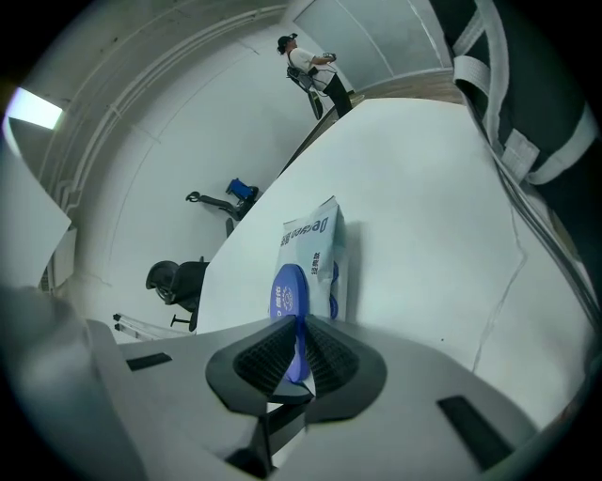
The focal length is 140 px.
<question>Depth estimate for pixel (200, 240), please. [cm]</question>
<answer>about 213.3 cm</answer>
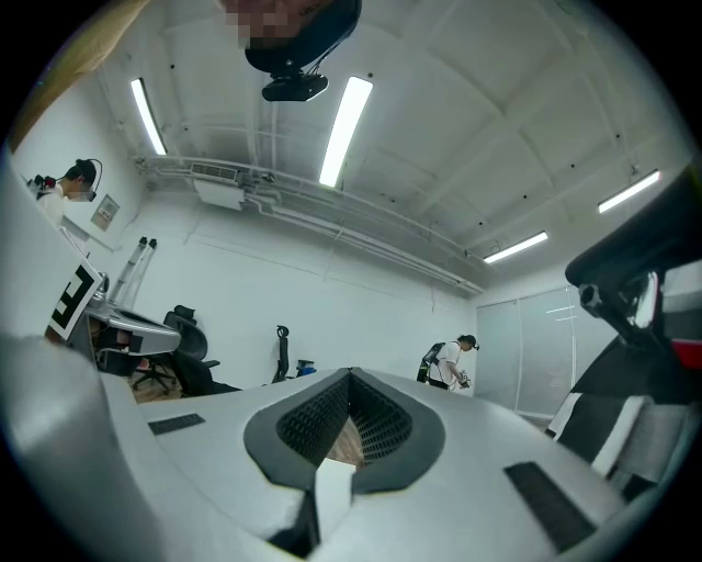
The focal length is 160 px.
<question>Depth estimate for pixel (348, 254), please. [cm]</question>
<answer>about 316.6 cm</answer>
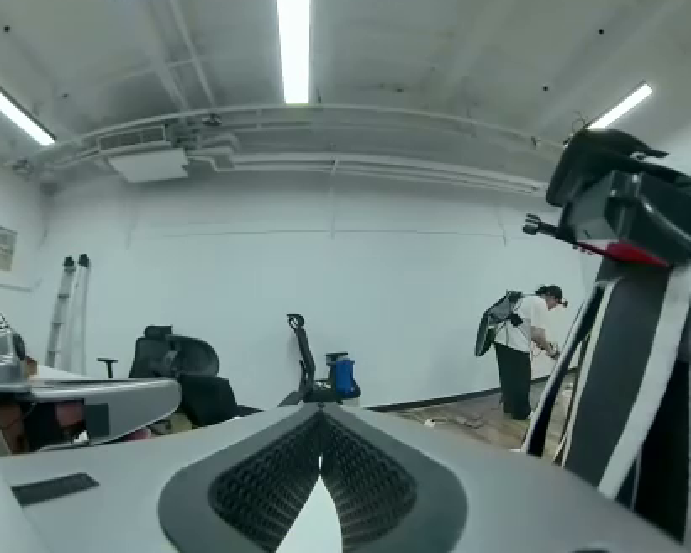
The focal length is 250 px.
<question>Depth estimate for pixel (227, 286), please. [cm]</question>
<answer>about 269.3 cm</answer>
